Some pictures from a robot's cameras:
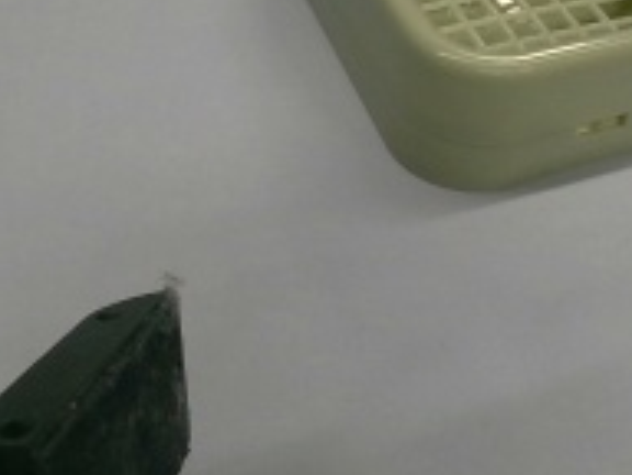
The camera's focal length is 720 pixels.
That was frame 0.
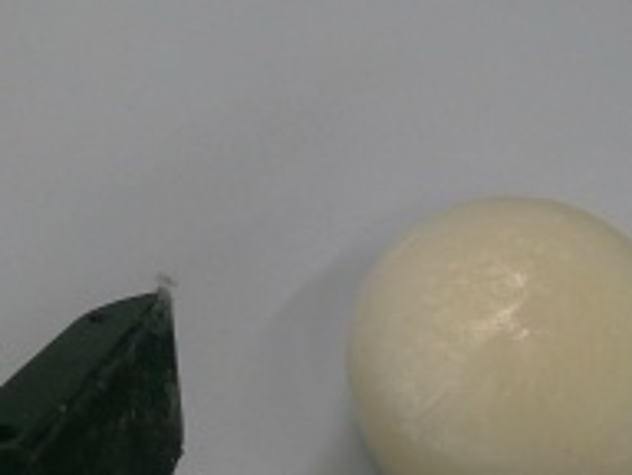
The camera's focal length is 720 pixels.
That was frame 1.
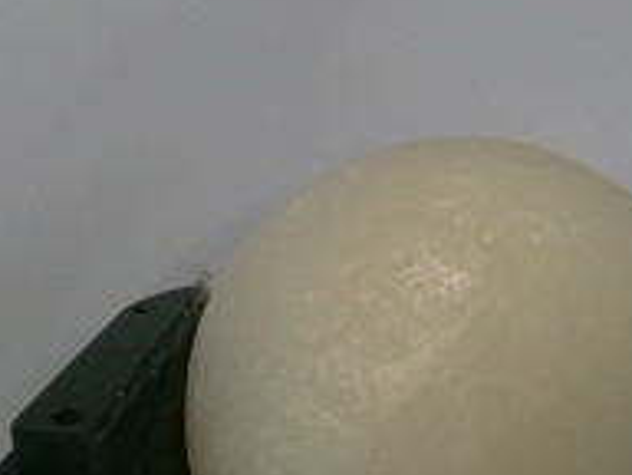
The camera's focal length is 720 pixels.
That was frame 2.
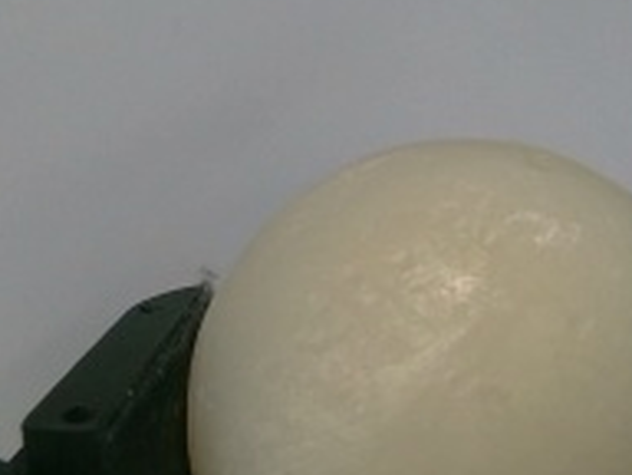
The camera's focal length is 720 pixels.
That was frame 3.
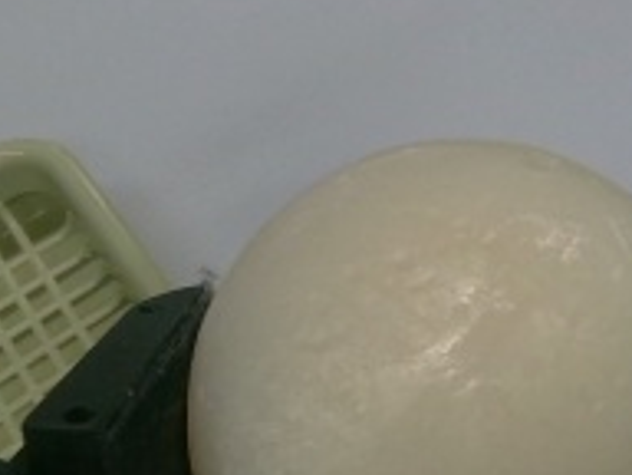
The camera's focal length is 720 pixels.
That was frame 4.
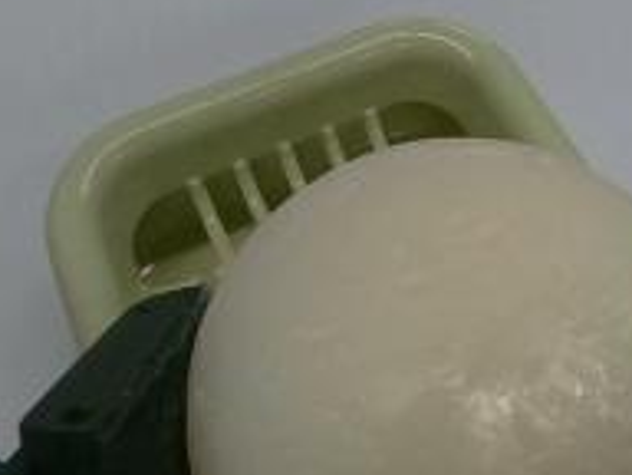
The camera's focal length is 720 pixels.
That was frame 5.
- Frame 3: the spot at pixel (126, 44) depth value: 23.8 cm
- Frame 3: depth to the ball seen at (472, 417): 6.7 cm
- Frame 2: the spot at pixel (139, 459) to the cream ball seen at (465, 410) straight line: 3.3 cm
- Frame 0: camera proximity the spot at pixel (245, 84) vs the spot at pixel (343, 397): the spot at pixel (343, 397)
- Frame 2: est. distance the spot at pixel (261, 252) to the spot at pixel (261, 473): 2.5 cm
